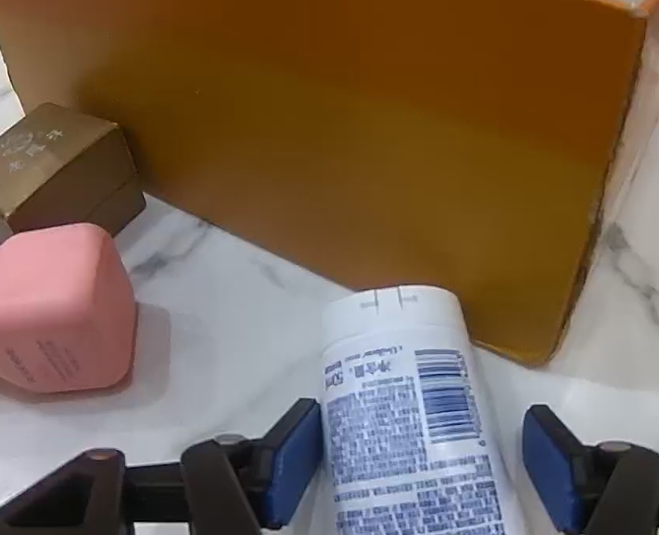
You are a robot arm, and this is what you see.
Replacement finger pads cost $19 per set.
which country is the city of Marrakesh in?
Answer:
Morocco
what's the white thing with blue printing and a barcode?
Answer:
It's a white plastic bottle with a white cap.
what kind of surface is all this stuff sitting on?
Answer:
It's a white surface with grey marble-like veining.
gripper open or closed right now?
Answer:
It's open.
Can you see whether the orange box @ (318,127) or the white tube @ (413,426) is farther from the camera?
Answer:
orange box
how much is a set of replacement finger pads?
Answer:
A set of replacement finger pads costs $19.
